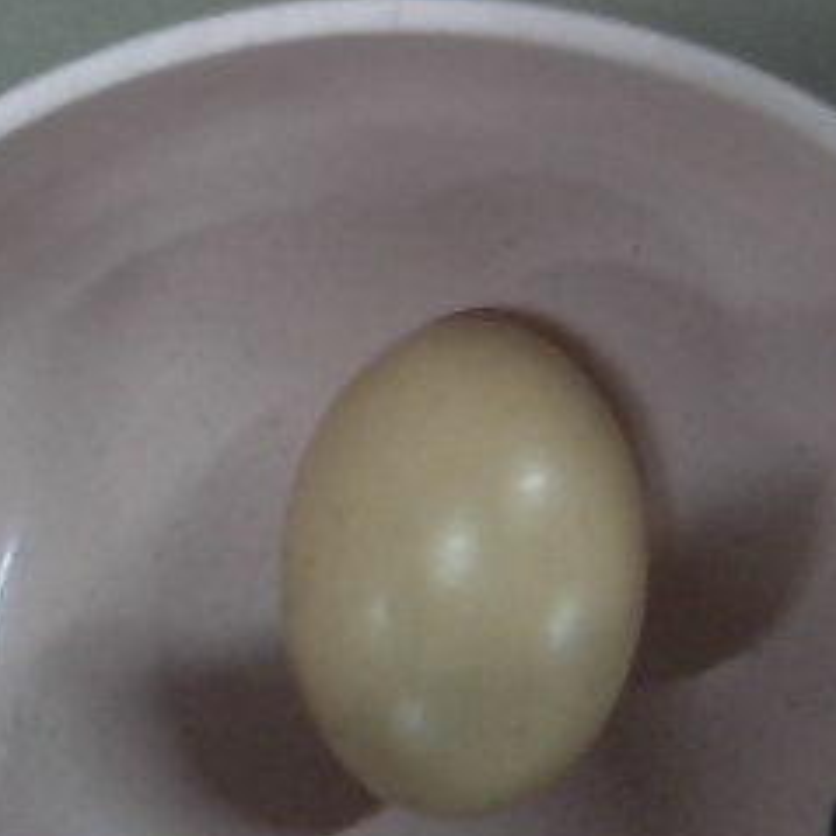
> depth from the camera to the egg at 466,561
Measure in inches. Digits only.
6.9
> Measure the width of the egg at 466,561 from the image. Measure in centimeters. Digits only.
4.1
